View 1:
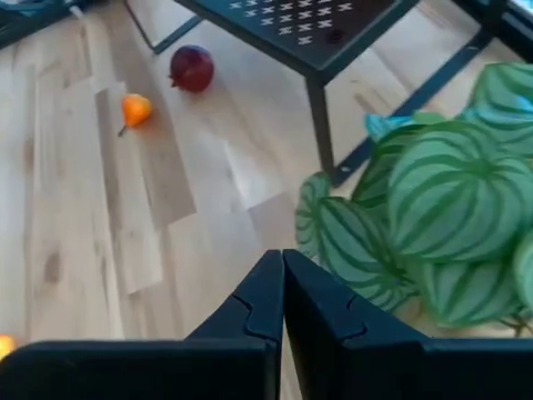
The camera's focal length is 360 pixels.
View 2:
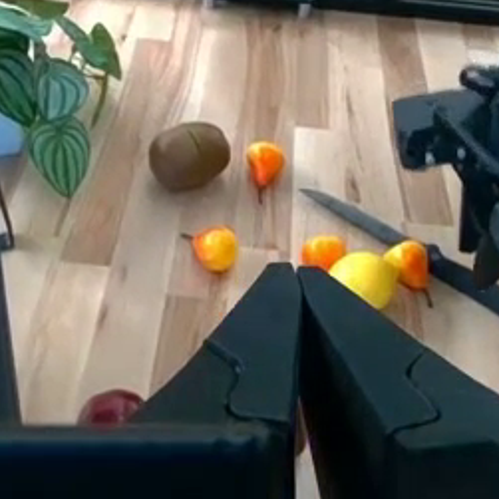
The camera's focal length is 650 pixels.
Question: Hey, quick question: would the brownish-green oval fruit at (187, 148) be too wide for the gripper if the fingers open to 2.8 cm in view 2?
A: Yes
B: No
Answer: A

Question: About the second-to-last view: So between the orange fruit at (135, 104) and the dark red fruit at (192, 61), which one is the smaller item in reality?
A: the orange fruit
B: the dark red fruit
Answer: A

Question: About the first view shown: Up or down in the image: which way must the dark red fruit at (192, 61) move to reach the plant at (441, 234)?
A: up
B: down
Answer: B

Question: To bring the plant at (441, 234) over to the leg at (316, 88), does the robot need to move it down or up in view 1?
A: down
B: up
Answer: B

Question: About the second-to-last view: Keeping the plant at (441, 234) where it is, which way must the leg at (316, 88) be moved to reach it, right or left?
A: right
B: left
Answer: A

